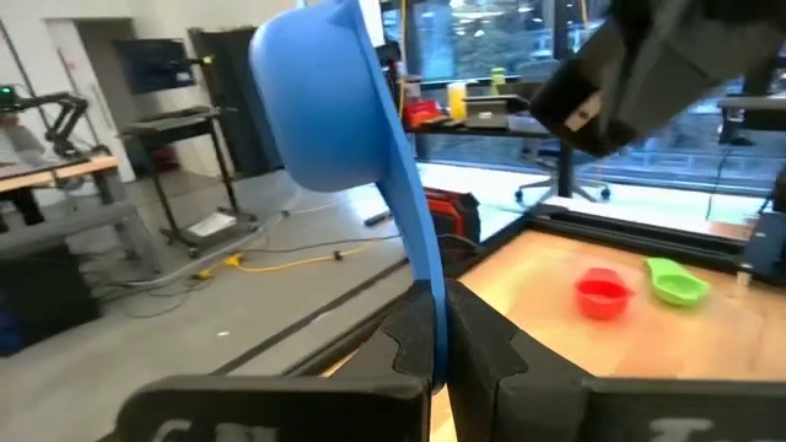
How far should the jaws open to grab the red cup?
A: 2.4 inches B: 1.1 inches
A
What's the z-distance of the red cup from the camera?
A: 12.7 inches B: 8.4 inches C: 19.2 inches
C
